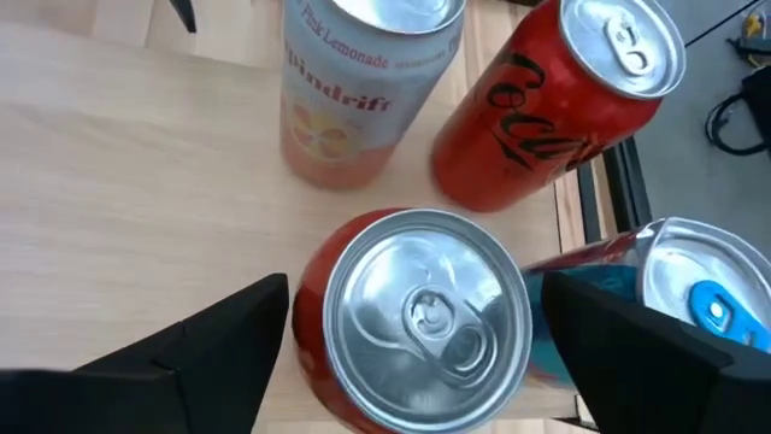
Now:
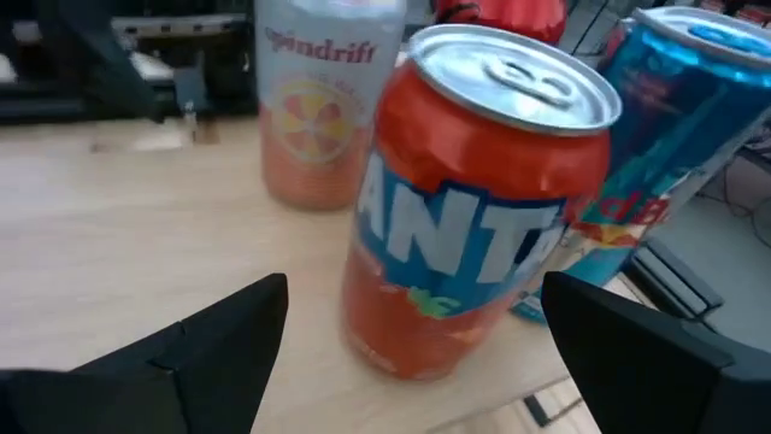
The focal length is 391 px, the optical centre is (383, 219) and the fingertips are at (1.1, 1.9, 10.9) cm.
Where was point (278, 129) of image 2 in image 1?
[290, 122]
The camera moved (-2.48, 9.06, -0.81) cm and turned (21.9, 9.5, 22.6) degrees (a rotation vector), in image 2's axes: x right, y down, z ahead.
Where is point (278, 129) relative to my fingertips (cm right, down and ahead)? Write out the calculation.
Same point in image 1: (290, 122)
Lens distortion: small
Corrected for the turn = (290, 122) rotated by (-21.9, -9.5, -22.6) degrees = (217, 328)
Disparity in y = 328 - 129 = 199 px
Pixels from centre = 328 - 219 = 109 px
Depth = (focal length × move down - pixels from centre × move ahead) / disparity = (391 × 9.06 - 109 × (-0.81)) / 199 = (3542.46 - (-88.29)) / 199 = 3630.75 / 199 = 18.2 cm
Right of the camera = (x - centre x) × depth / focal length = (278 - 383) × 18.2 / 391 = -4.9 cm
Down from the camera = (y - centre y) × depth / focal length = (129 - 219) × 18.2 / 391 = -4.2 cm
From the fingertips = (right, down, depth) - fingertips = (-4.9, -4.2, 18.2) - (1.1, 1.9, 10.9) = (-6.0, -6.1, 7.3) cm
Between the fingers? no
